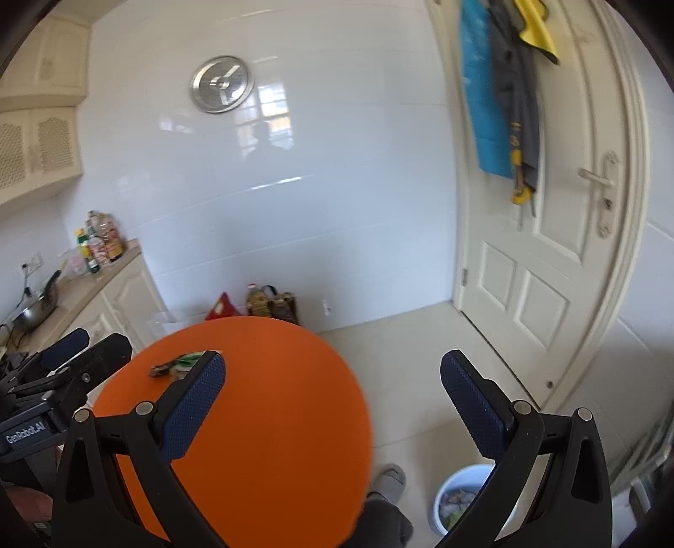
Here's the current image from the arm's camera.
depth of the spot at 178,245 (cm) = 112
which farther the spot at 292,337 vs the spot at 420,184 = spot at 420,184
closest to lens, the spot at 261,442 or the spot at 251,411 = spot at 261,442
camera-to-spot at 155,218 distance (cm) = 103
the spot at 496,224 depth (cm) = 95
